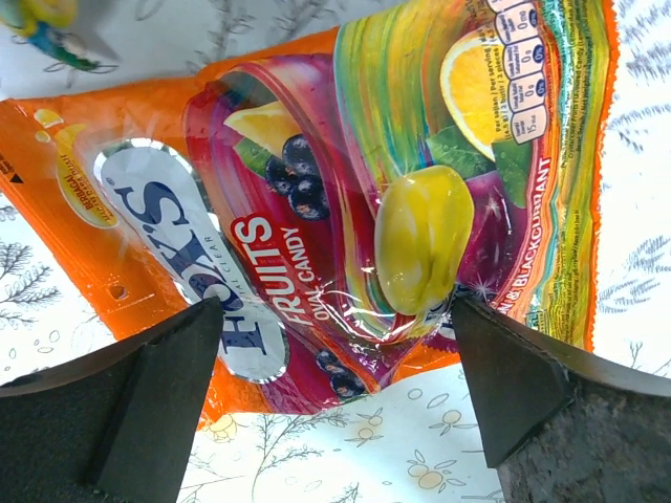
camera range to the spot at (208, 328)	13.3 centimetres
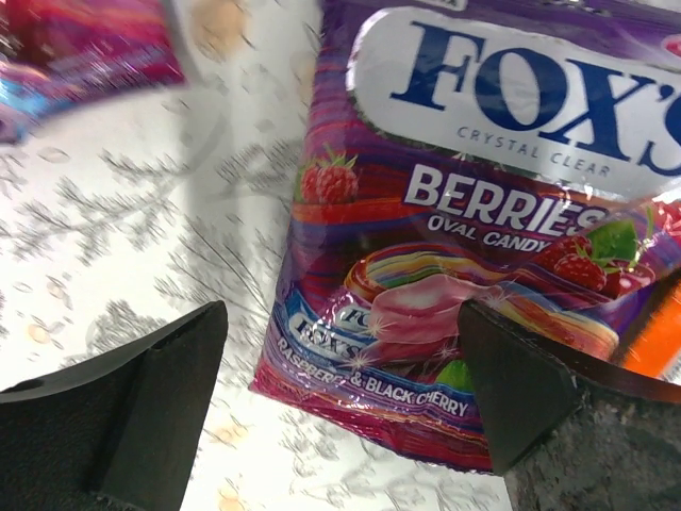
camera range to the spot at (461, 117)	9.8 centimetres
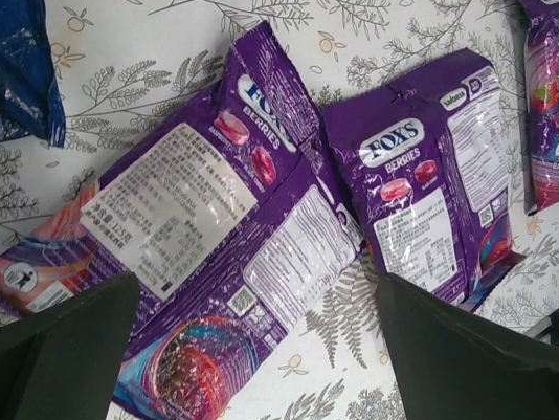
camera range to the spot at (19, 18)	14.2 centimetres
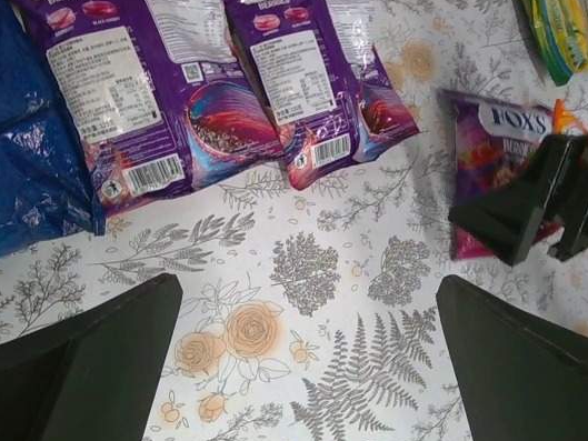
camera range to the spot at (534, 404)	8.4 centimetres
